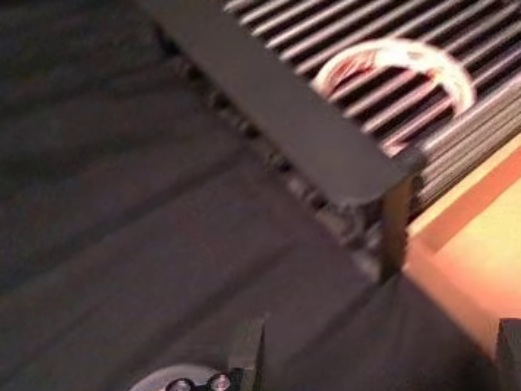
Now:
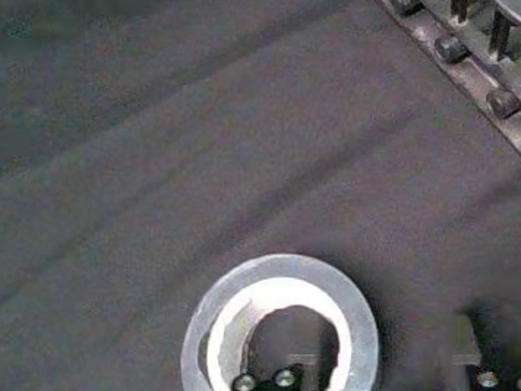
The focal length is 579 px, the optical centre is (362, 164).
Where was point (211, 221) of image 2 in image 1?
[127, 348]
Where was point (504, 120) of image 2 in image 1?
[354, 252]
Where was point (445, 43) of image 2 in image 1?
[309, 194]
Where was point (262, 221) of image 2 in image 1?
[169, 344]
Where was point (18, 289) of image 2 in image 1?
out of view
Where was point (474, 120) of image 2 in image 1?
[335, 252]
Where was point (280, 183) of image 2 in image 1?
[183, 312]
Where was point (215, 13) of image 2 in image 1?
[130, 174]
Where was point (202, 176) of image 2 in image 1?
[119, 310]
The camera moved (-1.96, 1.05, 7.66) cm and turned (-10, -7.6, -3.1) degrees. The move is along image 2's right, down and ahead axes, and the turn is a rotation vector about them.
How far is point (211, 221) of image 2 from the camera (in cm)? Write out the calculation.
In image 1: (127, 348)
Lens distortion: small
Corrected for the turn = (127, 348) rotated by (10, 7.6, 3.1) degrees = (213, 226)
Shift in y = 226 - 221 = 5 px, too small to triangulate
Depth ≈ 22.0 cm
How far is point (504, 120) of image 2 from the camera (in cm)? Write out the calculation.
In image 1: (354, 252)
Lens distortion: small
Corrected for the turn = (354, 252) rotated by (10, 7.6, 3.1) degrees = (429, 152)
Shift in x = 429 - 504 = -75 px
Pixels from centre = 429 - 362 = 67 px
Depth = (focal length · move right - pixels from centre · move ahead) / shift = (579 · (-1.96) - 67 · 7.66) / (-75) = (-1134.84 - 513.22) / (-75) = -1648.06 / (-75) = 22.0 cm
